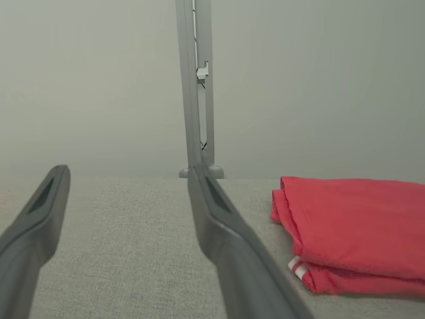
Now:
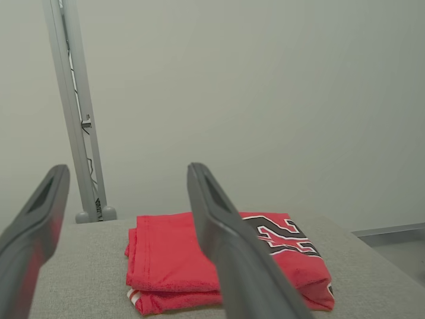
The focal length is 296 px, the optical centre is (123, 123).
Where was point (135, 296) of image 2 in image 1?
[301, 269]
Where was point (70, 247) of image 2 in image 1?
hidden
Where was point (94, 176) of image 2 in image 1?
[203, 133]
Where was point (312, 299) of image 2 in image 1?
out of view
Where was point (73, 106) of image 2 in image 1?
[190, 55]
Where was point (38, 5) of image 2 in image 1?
out of view
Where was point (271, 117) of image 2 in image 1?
out of view
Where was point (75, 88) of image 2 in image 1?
[191, 34]
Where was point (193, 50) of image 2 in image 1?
out of view
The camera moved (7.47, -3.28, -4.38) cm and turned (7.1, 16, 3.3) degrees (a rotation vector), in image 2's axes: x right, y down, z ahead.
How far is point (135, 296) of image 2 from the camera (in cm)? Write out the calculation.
In image 1: (301, 269)
Lens distortion: small
With the camera's turn undone = (301, 269) rotated by (-7.1, -16, -3.3) degrees = (218, 288)
Parallax in x = 218 - 135 = 83 px
Pixels from centre = 218 - 123 = 95 px
Depth = (focal length * move right - pixels from centre * move ahead) / parallax = (296 * 7.47 - 95 * (-4.38)) / 83 = (2211.12 - (-416.1)) / 83 = 2627.22 / 83 = 31.7 cm
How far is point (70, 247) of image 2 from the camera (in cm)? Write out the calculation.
In image 1: hidden, so can't triangulate
Depth by eye ≈ 43.2 cm
